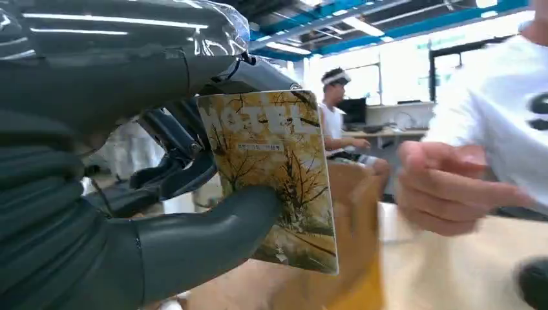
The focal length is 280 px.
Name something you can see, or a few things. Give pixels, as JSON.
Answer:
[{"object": "card", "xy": [271, 175]}]

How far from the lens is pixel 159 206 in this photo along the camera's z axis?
582 mm

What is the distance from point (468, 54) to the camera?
390.7 centimetres
